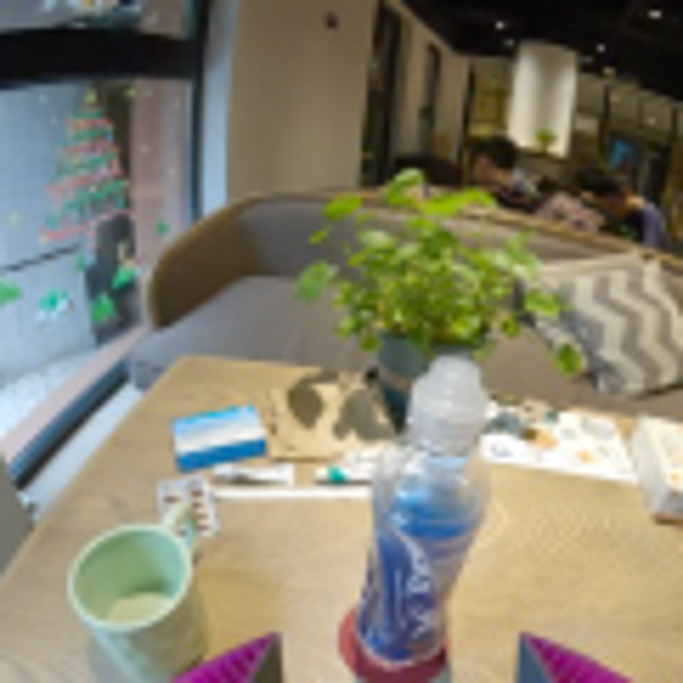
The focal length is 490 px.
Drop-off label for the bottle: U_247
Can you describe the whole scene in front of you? A wooden table holds a mug, a clear bottle with a blue label, a leafy plant, a blue and white box and some flat items. Behind it is a grey sofa with a zigzag-patterned cushion, and a window on the left has a Christmas tree decoration on it. People can be seen blurred in the background.
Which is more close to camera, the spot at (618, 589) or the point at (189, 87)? spot at (618, 589)
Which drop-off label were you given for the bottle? U_247
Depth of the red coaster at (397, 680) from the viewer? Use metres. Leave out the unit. 0.297
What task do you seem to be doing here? I seem to be reaching toward the things on the table with the gripper, perhaps to pick up or set down the bottle.
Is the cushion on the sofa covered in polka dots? No, the cushion has a zigzag pattern, not polka dots.
